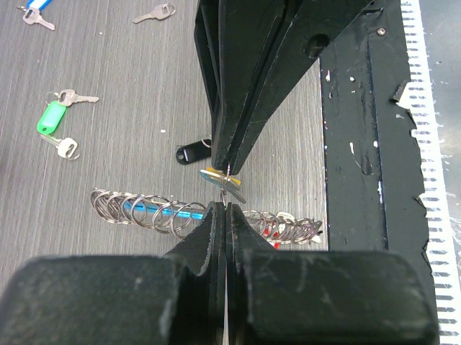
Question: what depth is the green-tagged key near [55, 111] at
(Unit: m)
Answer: Roughly 0.351 m.

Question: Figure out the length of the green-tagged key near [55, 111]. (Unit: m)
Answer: I'd say 0.041 m.

